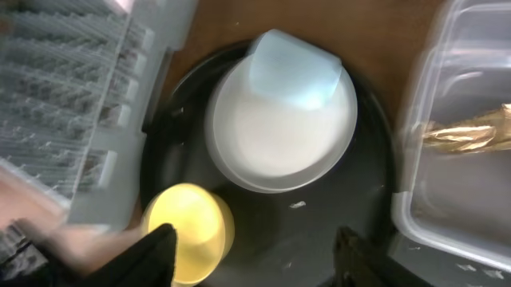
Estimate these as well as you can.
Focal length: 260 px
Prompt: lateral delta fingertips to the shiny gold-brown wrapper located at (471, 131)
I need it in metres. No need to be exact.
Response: It's 0.20 metres right.

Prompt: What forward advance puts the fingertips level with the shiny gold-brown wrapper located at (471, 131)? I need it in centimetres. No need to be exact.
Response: Roughly 15 centimetres.

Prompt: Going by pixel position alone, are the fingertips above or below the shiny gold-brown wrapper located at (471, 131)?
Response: In the picture, the fingertips are below the shiny gold-brown wrapper located at (471, 131).

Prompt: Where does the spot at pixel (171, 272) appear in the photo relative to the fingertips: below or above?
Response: The spot at pixel (171, 272) appears below the fingertips in the photo.

